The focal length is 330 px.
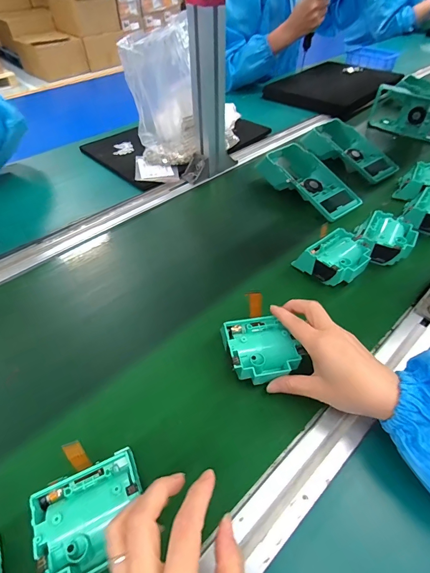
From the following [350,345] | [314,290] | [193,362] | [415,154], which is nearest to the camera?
[350,345]

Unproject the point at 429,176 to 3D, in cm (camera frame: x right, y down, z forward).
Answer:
(36.0, -18.5, 55.7)

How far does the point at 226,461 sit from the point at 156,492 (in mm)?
106

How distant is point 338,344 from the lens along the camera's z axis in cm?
29.6

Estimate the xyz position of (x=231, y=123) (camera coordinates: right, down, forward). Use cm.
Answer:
(3.7, -36.9, 75.1)

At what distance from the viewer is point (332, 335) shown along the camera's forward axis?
0.301 meters

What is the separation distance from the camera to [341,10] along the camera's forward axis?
3.617 ft

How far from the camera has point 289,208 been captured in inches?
22.77

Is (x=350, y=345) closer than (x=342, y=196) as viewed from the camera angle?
Yes

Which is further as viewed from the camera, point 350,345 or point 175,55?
point 175,55

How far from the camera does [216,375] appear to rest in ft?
1.157

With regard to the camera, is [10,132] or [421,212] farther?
[10,132]

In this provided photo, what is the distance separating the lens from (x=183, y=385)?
35.6 cm

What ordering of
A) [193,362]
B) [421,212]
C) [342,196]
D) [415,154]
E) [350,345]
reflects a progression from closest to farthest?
[350,345] < [193,362] < [421,212] < [342,196] < [415,154]

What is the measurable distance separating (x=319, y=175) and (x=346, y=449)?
1.522 ft

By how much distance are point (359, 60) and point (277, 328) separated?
1131 mm

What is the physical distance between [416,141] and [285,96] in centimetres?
36.0

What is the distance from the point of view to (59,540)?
230mm

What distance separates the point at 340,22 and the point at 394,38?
685mm

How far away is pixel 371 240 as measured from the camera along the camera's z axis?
446mm

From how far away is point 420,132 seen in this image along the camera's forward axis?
0.742 m

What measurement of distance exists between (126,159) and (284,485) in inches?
23.90

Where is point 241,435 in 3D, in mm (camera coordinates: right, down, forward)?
(25, 142, 315)
